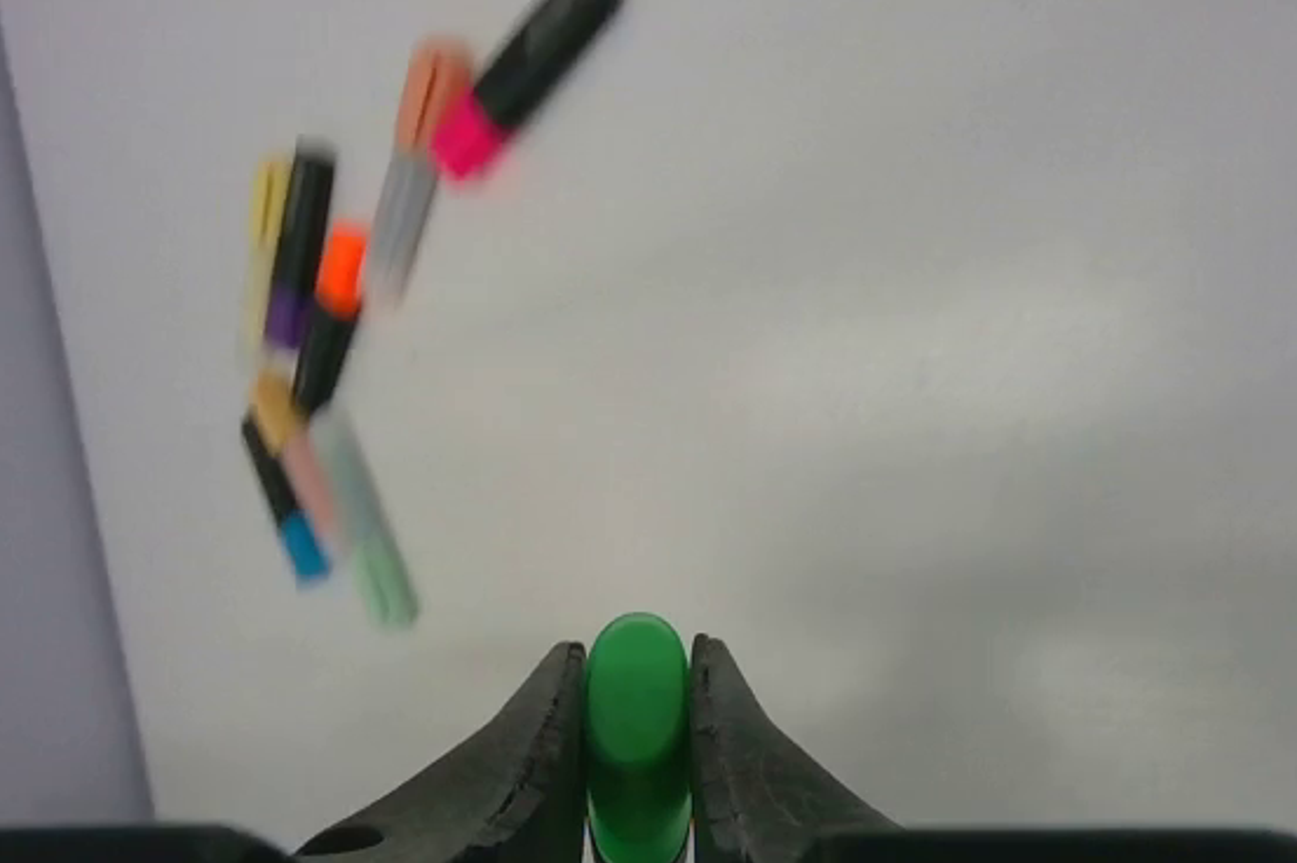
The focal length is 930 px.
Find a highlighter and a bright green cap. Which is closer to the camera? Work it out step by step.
Highlighter: pixel (573, 10), depth ≈ 32.5 cm
Bright green cap: pixel (636, 664), depth ≈ 13.7 cm
Comparison: 13.7 < 32.5
Answer: bright green cap
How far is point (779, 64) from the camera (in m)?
0.291
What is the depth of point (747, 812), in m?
0.081
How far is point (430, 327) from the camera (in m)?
0.419
